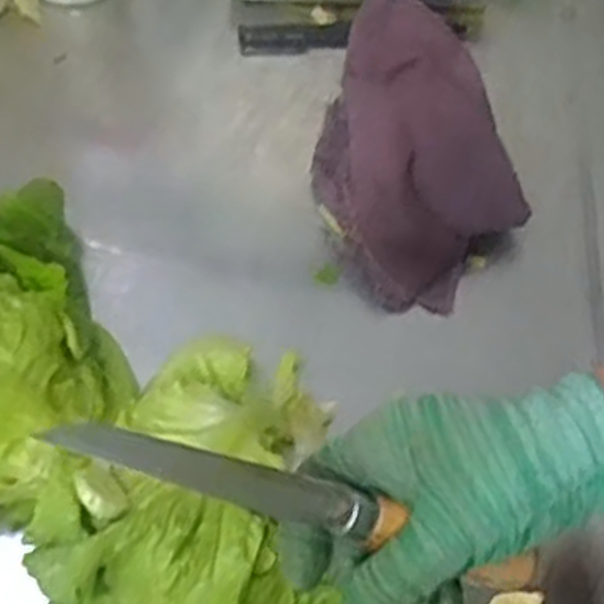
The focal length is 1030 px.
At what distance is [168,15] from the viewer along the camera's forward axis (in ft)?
2.205

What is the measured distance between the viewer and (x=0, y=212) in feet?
1.692

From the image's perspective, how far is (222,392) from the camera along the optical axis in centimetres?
50.6

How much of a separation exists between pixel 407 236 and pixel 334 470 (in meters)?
0.198

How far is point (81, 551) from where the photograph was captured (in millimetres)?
419

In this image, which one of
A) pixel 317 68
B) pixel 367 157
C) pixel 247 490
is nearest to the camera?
pixel 247 490

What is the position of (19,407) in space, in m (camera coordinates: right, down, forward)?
(-0.122, 0.046, 0.453)

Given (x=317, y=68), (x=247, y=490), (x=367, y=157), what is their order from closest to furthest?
(x=247, y=490), (x=367, y=157), (x=317, y=68)

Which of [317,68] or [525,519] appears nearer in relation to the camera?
[525,519]

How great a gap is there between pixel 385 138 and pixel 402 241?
0.055 metres

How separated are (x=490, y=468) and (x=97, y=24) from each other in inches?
17.46

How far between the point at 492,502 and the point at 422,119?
0.902 feet

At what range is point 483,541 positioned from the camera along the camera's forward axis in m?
0.343

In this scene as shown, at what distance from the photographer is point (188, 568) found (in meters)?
0.415

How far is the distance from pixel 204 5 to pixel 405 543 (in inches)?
16.69

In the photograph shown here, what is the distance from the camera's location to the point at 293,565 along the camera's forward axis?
1.217 feet

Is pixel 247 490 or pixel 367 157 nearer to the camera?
pixel 247 490

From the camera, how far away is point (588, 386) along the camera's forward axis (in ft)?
1.206

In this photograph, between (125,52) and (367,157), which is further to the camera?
(125,52)

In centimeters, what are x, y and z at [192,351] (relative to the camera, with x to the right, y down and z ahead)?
(-5.4, 2.5, 51.4)

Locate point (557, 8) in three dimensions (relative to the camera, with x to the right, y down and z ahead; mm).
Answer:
(163, -186, 653)

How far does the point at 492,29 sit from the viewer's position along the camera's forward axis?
664mm
